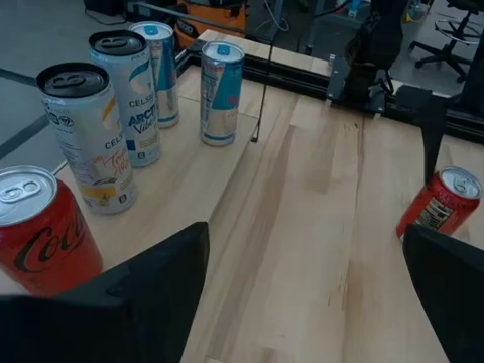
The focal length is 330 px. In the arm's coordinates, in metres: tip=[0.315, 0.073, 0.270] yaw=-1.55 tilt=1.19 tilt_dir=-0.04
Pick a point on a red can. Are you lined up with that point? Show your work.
Red can: pixel (24, 222)
Going straight down, the gripper lands: below the image
Error right in the image ~ -0.171 m
Error up in the image ~ 0.073 m
Image right, in the arm's axes = (cos(yaw), sin(yaw)) = (cos(-1.55), sin(-1.55)) = (0.021, -1.000)
Image up, in the arm's axes = (-sin(yaw), cos(yaw)) = (1.000, 0.021)
Move = error right * image right + error up * image up = -0.171 * (0.021, -1.000) + 0.073 * (1.000, 0.021) = (0.069, 0.173) m
New position = tip + move = (0.315, 0.073) + (0.069, 0.173) = (0.384, 0.246) m
Distance to move = sqrt(0.069**2 + 0.173**2) = 0.186 m
Lined up (within 0.02 m)? 0.186 >= 0.02, so no
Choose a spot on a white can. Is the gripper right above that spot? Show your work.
White can: pixel (78, 95)
Going straight down, the gripper lands: below the image
Error right in the image ~ -0.172 m
Error up in the image ~ 0.175 m
Image right, in the arm's axes = (cos(yaw), sin(yaw)) = (cos(-1.55), sin(-1.55)) = (0.021, -1.000)
Image up, in the arm's axes = (-sin(yaw), cos(yaw)) = (1.000, 0.021)
Move = error right * image right + error up * image up = -0.172 * (0.021, -1.000) + 0.175 * (1.000, 0.021) = (0.171, 0.176) m
New position = tip + move = (0.315, 0.073) + (0.171, 0.176) = (0.486, 0.249) m
Distance to move = sqrt(0.171**2 + 0.176**2) = 0.245 m
Lined up (within 0.02 m)? 0.245 >= 0.02, so no
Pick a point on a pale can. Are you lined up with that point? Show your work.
Pale can: pixel (156, 31)
Going straight down, the gripper lands: below the image
Error right in the image ~ -0.163 m
Error up in the image ~ 0.354 m
Image right, in the arm's axes = (cos(yaw), sin(yaw)) = (cos(-1.55), sin(-1.55)) = (0.021, -1.000)
Image up, in the arm's axes = (-sin(yaw), cos(yaw)) = (1.000, 0.021)
Move = error right * image right + error up * image up = -0.163 * (0.021, -1.000) + 0.354 * (1.000, 0.021) = (0.351, 0.170) m
New position = tip + move = (0.315, 0.073) + (0.351, 0.170) = (0.666, 0.243) m
Distance to move = sqrt(0.351**2 + 0.170**2) = 0.390 m
Lined up (within 0.02 m)? 0.390 >= 0.02, so no
